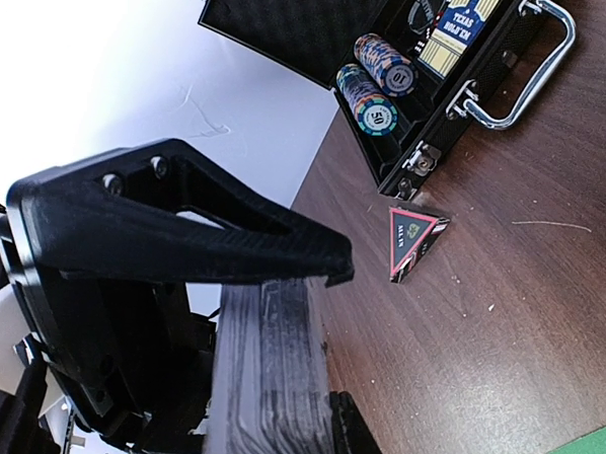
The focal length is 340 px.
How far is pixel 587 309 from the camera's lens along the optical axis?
13.0 centimetres

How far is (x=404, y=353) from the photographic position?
0.804 feet

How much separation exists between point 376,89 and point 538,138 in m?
0.182

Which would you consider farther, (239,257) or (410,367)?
(410,367)

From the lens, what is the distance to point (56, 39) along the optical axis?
0.381 m

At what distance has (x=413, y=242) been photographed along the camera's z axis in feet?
0.840

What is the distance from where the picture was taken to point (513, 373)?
0.521ft

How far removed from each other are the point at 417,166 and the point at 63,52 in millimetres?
532

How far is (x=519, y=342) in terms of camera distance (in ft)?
0.531

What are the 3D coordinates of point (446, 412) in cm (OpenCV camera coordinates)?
(9.4, 12.3, 19.1)

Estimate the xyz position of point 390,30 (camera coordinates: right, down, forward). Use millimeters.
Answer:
(102, -226, 346)

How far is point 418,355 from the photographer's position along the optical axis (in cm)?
23.2

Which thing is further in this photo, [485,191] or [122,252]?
[485,191]

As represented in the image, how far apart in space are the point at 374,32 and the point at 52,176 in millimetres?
383

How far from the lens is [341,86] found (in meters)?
0.380

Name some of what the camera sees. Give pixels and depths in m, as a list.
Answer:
- deck (268, 387): 0.067 m

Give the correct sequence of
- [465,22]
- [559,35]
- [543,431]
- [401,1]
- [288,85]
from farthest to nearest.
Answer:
1. [288,85]
2. [401,1]
3. [465,22]
4. [559,35]
5. [543,431]

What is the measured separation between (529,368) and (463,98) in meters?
0.180
